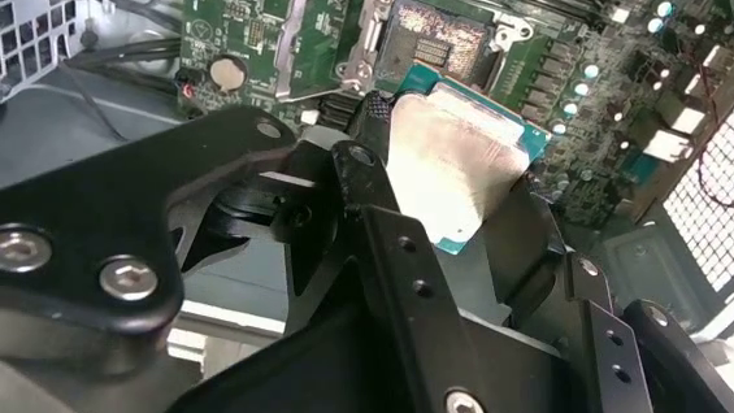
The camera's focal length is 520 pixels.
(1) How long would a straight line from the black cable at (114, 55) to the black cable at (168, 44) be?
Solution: 3.3 centimetres
